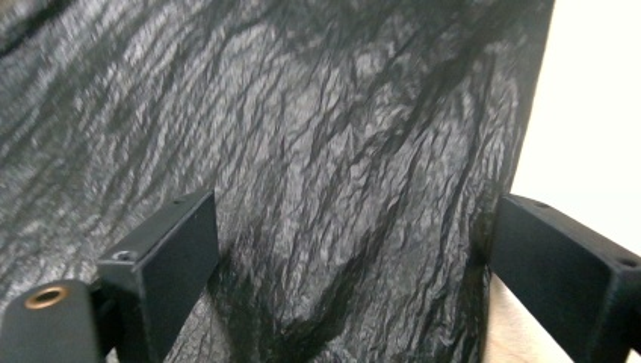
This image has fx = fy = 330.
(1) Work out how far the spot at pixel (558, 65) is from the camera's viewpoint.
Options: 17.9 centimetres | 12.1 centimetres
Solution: 12.1 centimetres
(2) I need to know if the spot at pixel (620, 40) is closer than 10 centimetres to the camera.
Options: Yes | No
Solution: No
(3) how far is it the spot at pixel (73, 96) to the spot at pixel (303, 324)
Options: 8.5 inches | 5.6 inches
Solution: 5.6 inches
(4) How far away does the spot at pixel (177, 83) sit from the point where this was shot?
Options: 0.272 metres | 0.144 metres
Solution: 0.144 metres
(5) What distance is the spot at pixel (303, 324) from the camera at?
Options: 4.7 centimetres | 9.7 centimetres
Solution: 9.7 centimetres
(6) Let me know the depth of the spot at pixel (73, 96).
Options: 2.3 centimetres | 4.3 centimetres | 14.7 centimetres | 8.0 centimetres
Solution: 14.7 centimetres
